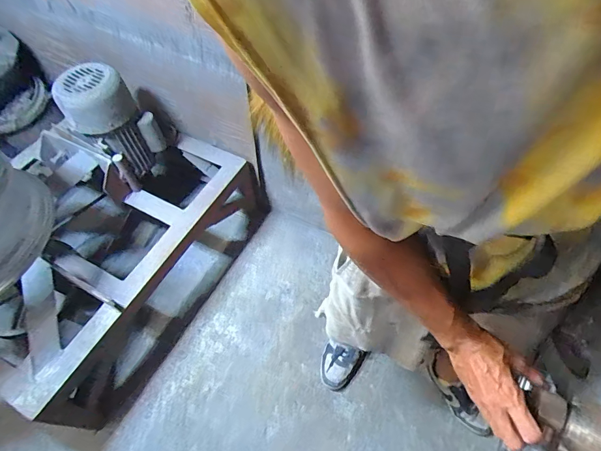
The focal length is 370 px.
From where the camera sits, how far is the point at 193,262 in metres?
1.372

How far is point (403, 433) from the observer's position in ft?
3.559

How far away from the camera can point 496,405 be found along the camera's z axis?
459 millimetres

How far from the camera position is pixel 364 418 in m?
1.120

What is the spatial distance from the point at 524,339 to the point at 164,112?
1.167 meters

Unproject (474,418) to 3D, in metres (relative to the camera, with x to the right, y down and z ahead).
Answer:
(0.497, 0.553, 1.058)

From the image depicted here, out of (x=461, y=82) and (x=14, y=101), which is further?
(x=14, y=101)

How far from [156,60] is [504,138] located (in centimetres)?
109.5

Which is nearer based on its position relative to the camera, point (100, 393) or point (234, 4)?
point (234, 4)

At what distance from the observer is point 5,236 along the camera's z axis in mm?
824

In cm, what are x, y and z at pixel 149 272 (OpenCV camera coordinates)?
(-43.2, 13.3, 105.8)

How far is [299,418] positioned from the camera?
1129 millimetres

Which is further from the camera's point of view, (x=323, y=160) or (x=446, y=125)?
(x=323, y=160)

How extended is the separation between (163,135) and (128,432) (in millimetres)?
922

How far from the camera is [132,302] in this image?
3.329ft

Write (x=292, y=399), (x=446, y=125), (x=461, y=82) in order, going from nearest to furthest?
(x=461, y=82)
(x=446, y=125)
(x=292, y=399)

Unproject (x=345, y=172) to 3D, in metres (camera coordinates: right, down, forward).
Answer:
(0.035, -0.041, 0.289)

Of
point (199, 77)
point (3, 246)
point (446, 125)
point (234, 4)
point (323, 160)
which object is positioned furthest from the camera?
point (199, 77)

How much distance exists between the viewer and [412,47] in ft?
0.637

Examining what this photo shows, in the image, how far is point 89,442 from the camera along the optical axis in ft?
3.554

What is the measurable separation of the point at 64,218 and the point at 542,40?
136.3 cm

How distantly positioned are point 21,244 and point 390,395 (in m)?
1.092

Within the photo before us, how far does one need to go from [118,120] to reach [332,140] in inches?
40.04
